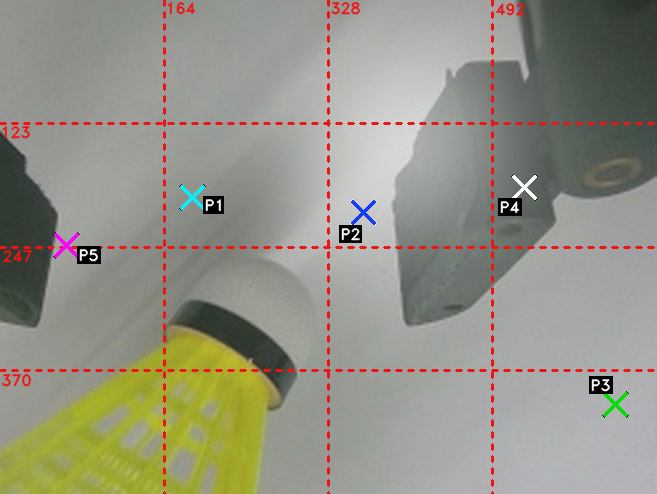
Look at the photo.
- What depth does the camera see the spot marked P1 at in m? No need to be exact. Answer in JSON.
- {"result_m": 0.15}
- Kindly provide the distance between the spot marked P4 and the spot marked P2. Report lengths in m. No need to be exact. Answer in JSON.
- {"result_m": 0.08}
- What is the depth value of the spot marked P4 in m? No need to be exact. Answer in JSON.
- {"result_m": 0.07}
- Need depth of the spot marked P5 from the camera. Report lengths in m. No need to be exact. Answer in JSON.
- {"result_m": 0.15}
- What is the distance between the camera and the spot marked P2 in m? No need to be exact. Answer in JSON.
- {"result_m": 0.15}
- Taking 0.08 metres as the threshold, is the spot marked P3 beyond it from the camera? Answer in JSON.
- {"result": true}
